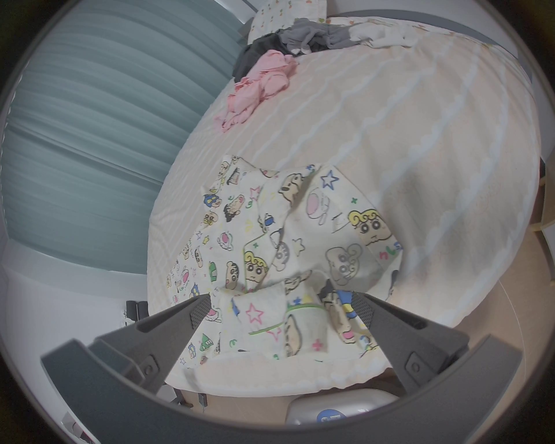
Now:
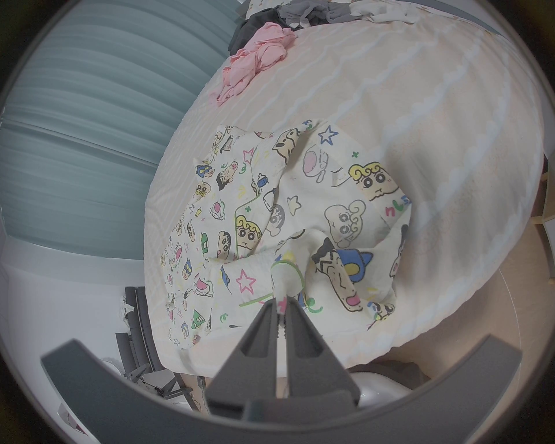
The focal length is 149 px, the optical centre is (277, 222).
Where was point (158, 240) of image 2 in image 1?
[163, 260]
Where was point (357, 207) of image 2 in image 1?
[355, 250]
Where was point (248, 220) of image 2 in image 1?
[255, 256]
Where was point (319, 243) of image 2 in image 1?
[322, 284]
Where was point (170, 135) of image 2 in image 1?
[174, 154]
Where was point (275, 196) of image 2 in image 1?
[280, 235]
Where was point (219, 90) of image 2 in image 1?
[223, 116]
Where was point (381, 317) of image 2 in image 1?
[371, 348]
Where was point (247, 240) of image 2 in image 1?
[255, 274]
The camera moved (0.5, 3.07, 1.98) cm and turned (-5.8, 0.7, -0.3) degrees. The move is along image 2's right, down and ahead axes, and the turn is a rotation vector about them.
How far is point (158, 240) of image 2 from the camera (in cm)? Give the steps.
In image 1: (163, 260)
Lens distortion: too large to triangulate
Depth by eye: about 56.6 cm
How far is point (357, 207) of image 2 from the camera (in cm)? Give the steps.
In image 1: (355, 250)
Lens distortion: too large to triangulate
Depth by eye: about 13.4 cm
